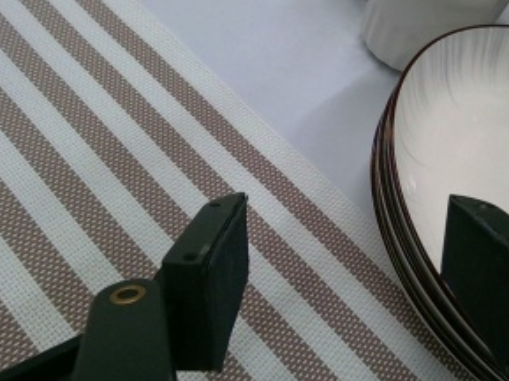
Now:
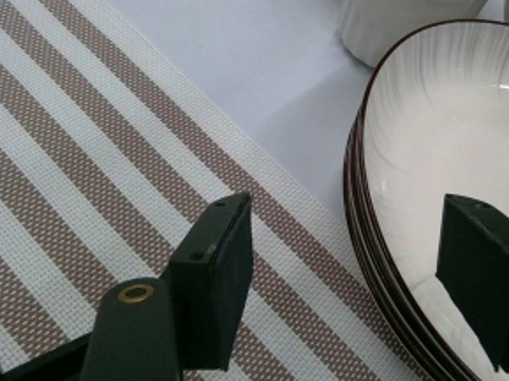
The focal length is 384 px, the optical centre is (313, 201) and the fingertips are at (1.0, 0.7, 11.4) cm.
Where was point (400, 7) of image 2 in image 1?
[424, 12]
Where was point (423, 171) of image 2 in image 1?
[450, 169]
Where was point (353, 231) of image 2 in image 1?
[381, 223]
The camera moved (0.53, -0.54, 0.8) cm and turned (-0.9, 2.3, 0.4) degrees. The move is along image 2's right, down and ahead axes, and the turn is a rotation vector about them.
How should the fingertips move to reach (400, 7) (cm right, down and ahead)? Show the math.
Match in image 1: (424, 12)
Lens distortion: small
With the camera's turn undone = (424, 12) rotated by (0.9, -2.3, -0.4) degrees = (407, 6)
Shift in x = 407 - 400 = 7 px, too small to triangulate
Depth by eye ≈ 18.2 cm
Right of the camera = (x - centre x) * depth / focal length = (400 - 313) * 18.2 / 384 = 4.1 cm
Down from the camera = (y - centre y) * depth / focal length = (7 - 201) * 18.2 / 384 = -9.2 cm
From the fingertips = (right, down, depth) - fingertips = (4.1, -9.2, 18.2) - (1.0, 0.7, 11.4) = (3.1, -9.9, 6.8) cm
If I closed now, would that point be between the fingertips? no
